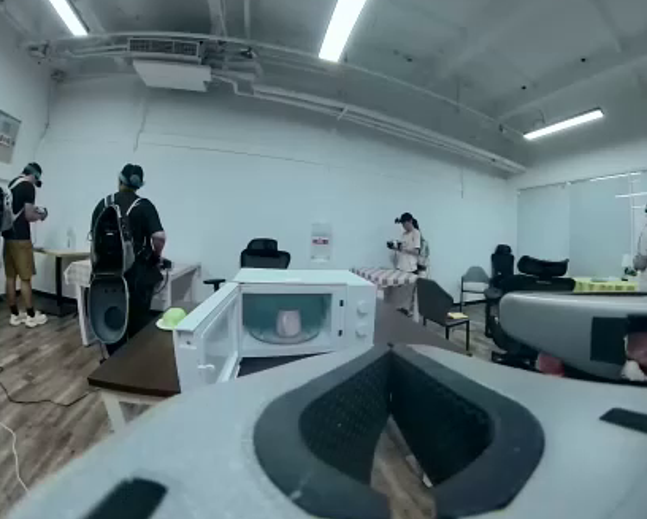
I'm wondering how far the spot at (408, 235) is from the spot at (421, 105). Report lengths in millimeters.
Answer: Close to 2119 millimeters.
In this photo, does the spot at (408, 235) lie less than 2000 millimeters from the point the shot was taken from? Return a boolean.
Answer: False
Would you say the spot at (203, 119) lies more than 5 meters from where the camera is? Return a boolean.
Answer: False
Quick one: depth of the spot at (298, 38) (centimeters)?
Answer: Its depth is about 228.0 centimeters.
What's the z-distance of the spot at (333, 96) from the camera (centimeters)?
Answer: Maybe 282.2 centimeters.
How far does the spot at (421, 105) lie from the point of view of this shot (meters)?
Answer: About 3.042 meters from the camera.
